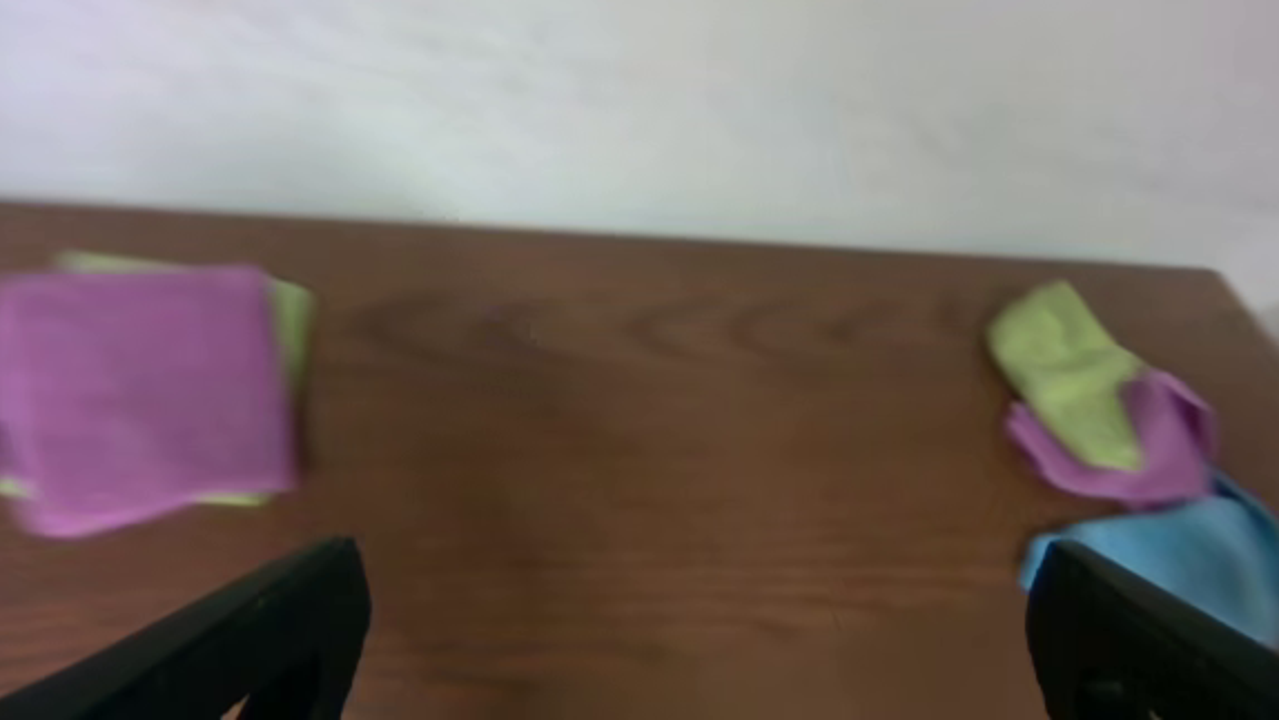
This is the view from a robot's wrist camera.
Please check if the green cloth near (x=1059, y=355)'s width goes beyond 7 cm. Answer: yes
